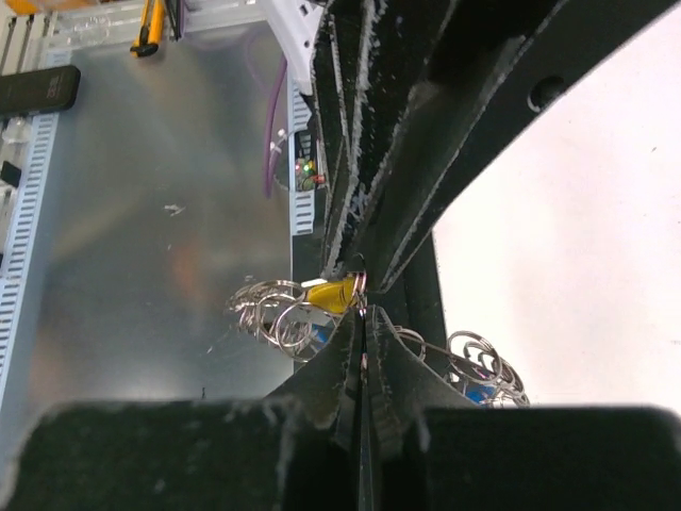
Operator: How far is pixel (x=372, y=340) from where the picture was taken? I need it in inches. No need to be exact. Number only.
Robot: 4
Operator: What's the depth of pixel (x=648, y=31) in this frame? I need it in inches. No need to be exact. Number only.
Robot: 22
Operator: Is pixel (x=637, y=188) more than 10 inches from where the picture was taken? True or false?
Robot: true
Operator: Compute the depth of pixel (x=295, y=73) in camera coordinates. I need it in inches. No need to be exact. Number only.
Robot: 18
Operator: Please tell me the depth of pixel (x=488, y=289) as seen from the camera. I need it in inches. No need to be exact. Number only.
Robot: 19
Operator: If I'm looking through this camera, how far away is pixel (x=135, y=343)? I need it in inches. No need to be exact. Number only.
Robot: 21
